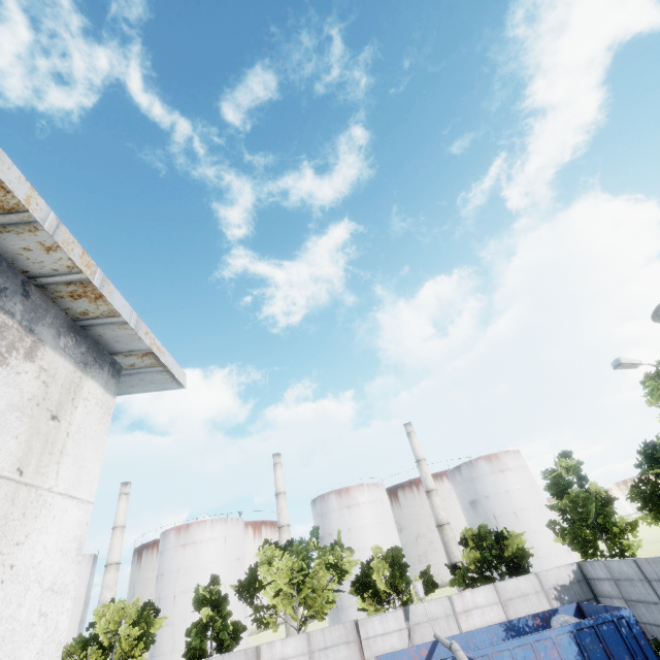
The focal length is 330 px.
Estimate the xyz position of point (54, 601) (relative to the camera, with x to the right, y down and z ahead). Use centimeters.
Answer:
(-177, 174, 211)

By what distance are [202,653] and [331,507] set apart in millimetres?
30116

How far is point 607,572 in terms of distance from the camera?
19438mm

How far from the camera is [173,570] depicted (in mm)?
47375

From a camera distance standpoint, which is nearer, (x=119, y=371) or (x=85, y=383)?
(x=85, y=383)

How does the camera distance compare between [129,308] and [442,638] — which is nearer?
[129,308]

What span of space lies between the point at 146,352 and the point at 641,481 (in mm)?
27267

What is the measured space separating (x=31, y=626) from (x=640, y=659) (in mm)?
22877

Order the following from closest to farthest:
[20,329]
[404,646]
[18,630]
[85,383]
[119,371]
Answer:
[18,630] → [20,329] → [85,383] → [119,371] → [404,646]

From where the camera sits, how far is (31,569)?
200 centimetres

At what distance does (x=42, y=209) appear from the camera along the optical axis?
211 cm

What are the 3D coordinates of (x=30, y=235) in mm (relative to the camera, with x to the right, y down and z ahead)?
(-1926, -607, 2121)

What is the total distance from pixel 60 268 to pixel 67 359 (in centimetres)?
75

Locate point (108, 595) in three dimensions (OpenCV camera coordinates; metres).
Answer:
(-30.62, 36.76, 45.69)

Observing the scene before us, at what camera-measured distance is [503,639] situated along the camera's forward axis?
58.1 feet

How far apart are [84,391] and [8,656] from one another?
1614 mm

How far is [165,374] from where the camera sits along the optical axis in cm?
359

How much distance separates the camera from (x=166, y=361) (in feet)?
11.4

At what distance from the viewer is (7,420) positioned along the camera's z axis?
2.04 metres

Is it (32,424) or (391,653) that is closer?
(32,424)

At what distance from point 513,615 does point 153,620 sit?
83.0 feet

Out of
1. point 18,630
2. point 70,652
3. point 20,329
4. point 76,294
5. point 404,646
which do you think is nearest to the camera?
point 18,630

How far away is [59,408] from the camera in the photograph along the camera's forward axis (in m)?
2.46
